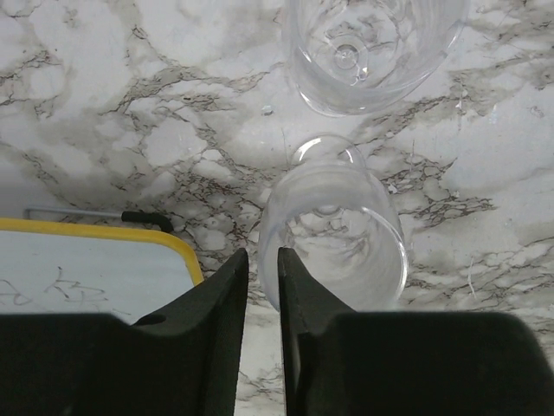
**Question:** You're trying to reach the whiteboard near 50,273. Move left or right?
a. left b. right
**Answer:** a.

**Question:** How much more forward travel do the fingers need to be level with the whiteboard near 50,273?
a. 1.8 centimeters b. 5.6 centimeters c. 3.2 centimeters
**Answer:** c.

